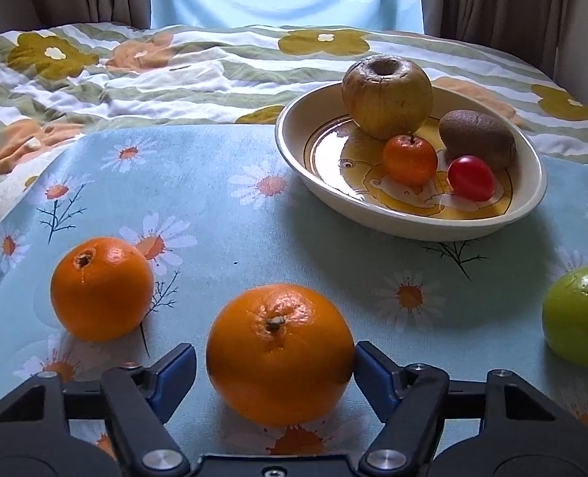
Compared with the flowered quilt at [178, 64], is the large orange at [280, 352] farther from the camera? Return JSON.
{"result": false}

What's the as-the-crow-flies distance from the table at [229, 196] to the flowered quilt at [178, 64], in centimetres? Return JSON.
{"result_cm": 88.9}

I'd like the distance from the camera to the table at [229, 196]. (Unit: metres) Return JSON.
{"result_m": 0.263}

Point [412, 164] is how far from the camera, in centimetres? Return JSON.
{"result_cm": 23.8}

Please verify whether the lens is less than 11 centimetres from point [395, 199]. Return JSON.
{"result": false}

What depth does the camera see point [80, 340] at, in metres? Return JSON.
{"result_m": 0.182}

